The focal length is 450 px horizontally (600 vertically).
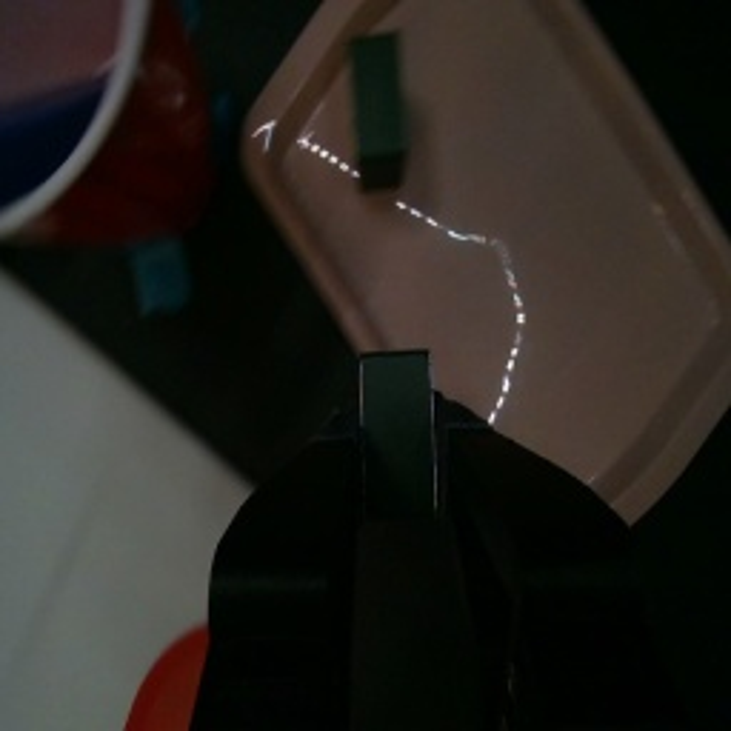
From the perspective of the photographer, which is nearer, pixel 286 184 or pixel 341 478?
pixel 341 478

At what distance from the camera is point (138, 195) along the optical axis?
0.466 feet

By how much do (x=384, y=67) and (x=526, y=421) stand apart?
130 millimetres

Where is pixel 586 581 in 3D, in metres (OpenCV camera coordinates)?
(0.035, 0.025, 0.070)

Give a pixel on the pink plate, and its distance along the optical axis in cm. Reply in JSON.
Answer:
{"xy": [515, 204], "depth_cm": 20.5}

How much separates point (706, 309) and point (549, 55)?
114 mm

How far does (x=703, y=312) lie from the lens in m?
0.20

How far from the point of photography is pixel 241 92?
0.20m

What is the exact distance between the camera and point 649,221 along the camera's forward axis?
20.4 centimetres

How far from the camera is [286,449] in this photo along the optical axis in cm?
20.7

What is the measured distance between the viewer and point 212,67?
0.672 ft

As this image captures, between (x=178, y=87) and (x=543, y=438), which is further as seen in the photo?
(x=543, y=438)

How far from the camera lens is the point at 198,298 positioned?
206mm

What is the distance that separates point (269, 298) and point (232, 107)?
6.8cm

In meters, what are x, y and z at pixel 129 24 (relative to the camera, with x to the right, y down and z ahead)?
(-0.053, -0.057, 0.098)

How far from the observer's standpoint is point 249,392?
207mm
